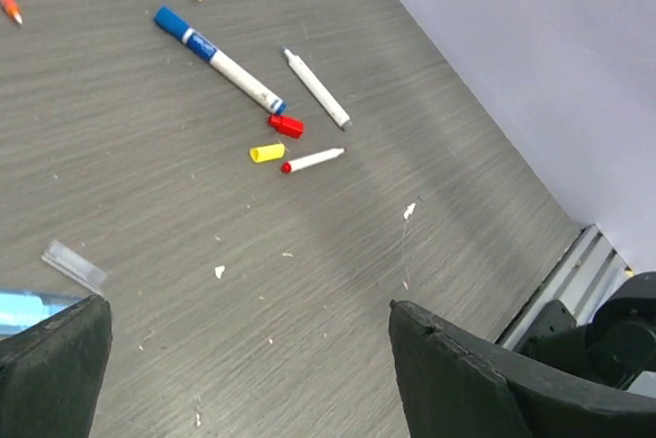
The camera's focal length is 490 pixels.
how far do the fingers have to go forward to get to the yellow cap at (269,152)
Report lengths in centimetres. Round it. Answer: 26 cm ahead.
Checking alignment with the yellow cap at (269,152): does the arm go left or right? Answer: It's right for the yellow cap at (269,152).
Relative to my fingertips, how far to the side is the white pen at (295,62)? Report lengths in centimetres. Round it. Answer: My estimate is 4 cm to the right.
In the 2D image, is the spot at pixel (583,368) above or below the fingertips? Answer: The spot at pixel (583,368) appears below the fingertips in the 2D image.
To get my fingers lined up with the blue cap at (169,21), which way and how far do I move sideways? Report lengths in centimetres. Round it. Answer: 8 cm to the left to line up with the blue cap at (169,21).
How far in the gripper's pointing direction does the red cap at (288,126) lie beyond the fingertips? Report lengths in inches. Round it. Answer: It's 12 in.
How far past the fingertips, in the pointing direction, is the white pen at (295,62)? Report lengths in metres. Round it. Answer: 0.39 m ahead.
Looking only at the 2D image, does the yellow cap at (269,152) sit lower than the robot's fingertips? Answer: No.
